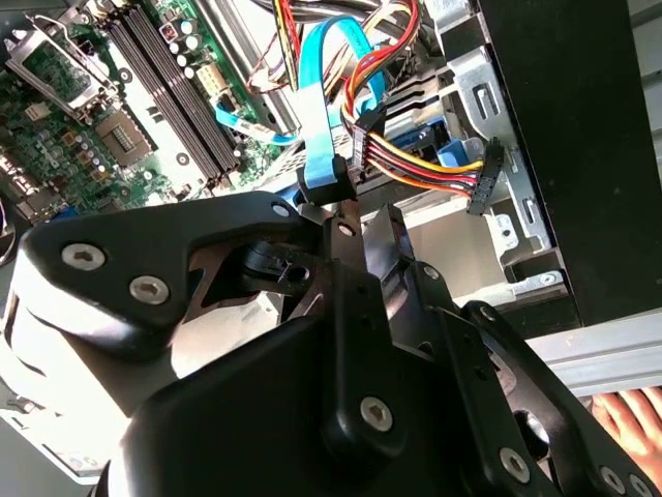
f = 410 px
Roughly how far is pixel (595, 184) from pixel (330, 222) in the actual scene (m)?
About 0.094 m.
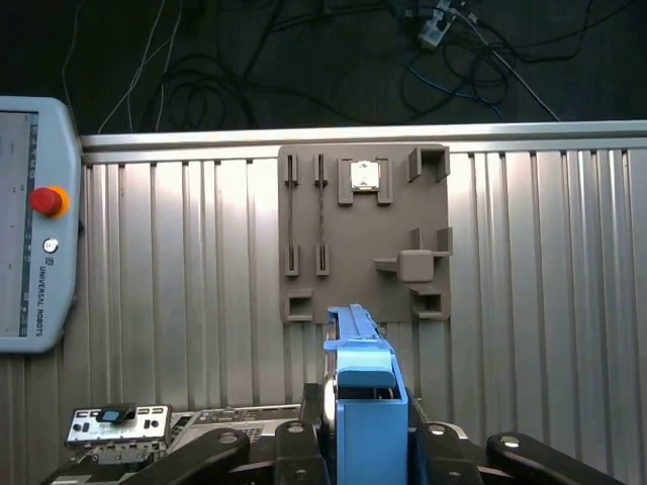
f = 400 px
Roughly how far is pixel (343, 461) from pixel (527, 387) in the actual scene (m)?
About 0.463 m.
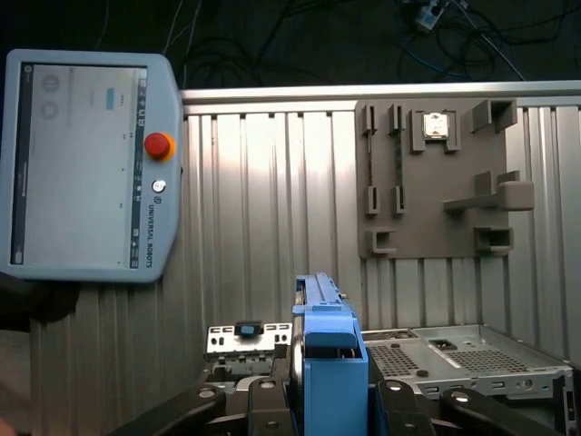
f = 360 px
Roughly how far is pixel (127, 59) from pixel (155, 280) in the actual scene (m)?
About 0.286 m.
